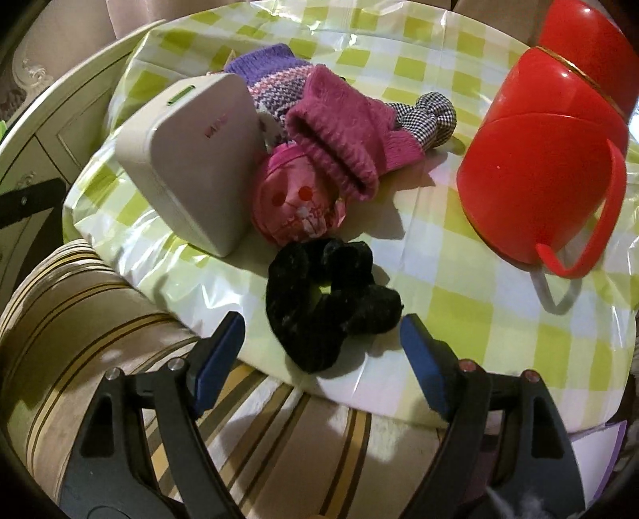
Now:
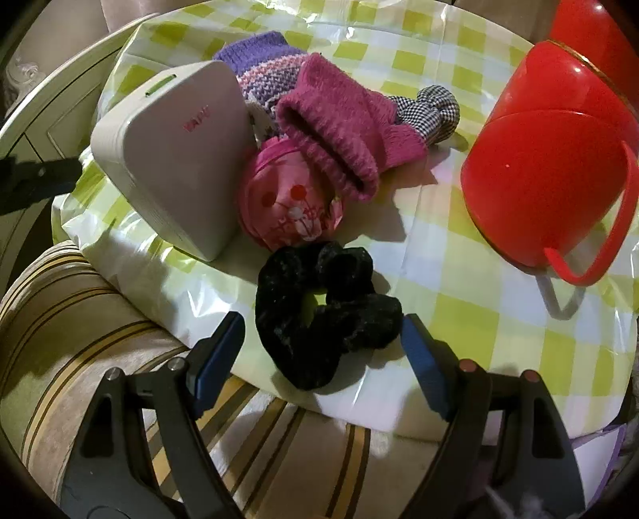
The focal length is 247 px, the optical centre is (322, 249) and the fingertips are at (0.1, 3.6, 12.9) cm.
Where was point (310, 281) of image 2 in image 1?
[316, 273]
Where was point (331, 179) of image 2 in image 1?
[335, 181]
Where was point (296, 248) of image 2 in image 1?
[303, 244]
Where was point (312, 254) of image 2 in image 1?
[317, 249]
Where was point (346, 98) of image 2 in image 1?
[349, 107]
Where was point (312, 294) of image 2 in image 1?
[318, 286]
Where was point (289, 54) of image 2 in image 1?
[295, 66]
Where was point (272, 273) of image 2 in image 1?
[281, 266]
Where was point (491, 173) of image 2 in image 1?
[485, 174]
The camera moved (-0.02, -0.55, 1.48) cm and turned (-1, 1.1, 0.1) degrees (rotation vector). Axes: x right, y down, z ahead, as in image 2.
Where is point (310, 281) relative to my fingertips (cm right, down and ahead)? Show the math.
Match in image 1: (316, 273)
Lens distortion: small
With the camera's turn undone = (316, 273) rotated by (1, -1.1, -0.1) degrees = (311, 269)
Parallax in y = 269 - 281 = -12 px
Pixels from centre = 269 - 249 = 20 px
Depth = (focal length * move down - pixels from centre * move ahead) / parallax = (247 * (-0.55) - 20 * 1.48) / (-12) = (-135.85 - 29.6) / (-12) = -165.45 / (-12) = 13.8 cm
Right of the camera = (x - centre x) * depth / focal length = (310 - 322) * 13.8 / 247 = -0.7 cm
Down from the camera = (y - centre y) * depth / focal length = (281 - 249) * 13.8 / 247 = 1.8 cm
Offset = (right, down, depth) - fingertips = (-0.7, 1.8, 13.8) - (0.1, 3.6, 12.9) = (-0.8, -1.8, 0.9) cm
Would closing now pinch that exact spot? maybe
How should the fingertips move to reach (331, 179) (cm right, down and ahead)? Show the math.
Match in image 1: (335, 181)
Lens distortion: small
With the camera's turn undone = (335, 181) rotated by (1, -1.1, -0.1) degrees = (330, 176)
Parallax in y = 176 - 179 = -3 px, too small to triangulate
Estimated depth ~ 13.6 cm
Right of the camera = (x - centre x) * depth / focal length = (331 - 322) * 13.6 / 247 = 0.5 cm
Down from the camera = (y - centre y) * depth / focal length = (179 - 249) * 13.6 / 247 = -3.9 cm
Offset = (right, down, depth) - fingertips = (0.5, -3.9, 13.6) - (0.1, 3.6, 12.9) = (0.4, -7.5, 0.7) cm
Would closing now pinch that exact spot? no
